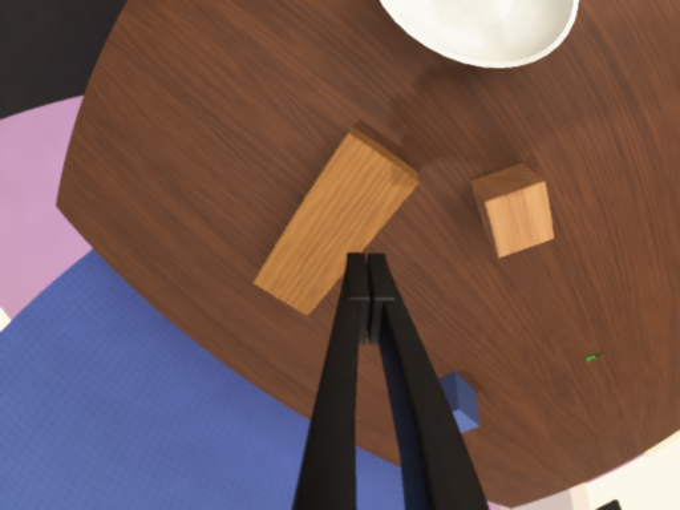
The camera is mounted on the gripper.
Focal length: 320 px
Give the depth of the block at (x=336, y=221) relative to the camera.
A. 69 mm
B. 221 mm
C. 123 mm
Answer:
B
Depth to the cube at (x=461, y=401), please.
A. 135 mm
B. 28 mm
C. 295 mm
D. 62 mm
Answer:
C
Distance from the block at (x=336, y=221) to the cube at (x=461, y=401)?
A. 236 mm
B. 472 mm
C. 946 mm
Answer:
A
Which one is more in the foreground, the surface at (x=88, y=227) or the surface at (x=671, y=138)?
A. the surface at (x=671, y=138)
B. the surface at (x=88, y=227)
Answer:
A
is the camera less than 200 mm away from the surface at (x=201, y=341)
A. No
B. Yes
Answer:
A
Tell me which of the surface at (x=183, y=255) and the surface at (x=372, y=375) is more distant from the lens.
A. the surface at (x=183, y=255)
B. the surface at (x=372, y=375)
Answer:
B
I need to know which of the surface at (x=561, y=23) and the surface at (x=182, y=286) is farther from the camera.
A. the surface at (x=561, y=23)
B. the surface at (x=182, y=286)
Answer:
B
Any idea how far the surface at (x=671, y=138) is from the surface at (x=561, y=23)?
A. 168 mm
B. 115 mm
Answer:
A
